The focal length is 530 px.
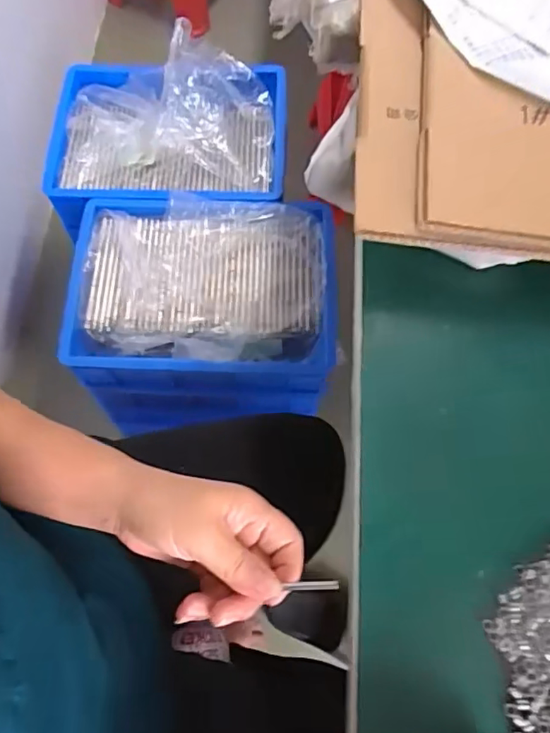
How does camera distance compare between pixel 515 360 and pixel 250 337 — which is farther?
pixel 250 337

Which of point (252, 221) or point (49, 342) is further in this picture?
point (49, 342)

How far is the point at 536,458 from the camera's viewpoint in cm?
40.9

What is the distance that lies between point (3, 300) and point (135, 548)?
3.827 feet

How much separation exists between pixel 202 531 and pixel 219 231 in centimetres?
64.4

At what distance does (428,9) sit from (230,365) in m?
0.47

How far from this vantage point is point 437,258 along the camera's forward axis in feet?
1.57

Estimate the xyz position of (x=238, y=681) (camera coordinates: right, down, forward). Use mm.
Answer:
(-45, 359, 591)

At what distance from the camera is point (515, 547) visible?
38.0cm

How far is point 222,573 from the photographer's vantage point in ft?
1.07

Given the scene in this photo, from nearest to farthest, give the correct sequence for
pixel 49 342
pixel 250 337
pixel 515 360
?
pixel 515 360, pixel 250 337, pixel 49 342

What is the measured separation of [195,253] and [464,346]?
0.54 m

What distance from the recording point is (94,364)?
2.554 feet

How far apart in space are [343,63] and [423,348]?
311 millimetres

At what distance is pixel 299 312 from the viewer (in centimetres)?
81.3

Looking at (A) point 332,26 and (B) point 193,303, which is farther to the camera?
(B) point 193,303

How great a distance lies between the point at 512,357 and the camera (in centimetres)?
44.8

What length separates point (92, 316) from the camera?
82.4cm

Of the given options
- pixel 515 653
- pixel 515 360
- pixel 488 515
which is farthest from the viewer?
pixel 515 360

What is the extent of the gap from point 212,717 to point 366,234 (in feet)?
1.73

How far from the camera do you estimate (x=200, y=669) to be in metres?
0.60

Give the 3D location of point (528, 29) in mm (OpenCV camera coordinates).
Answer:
(211, -285, 486)

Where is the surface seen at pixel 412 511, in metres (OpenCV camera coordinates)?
(0.099, 0.108, 0.399)
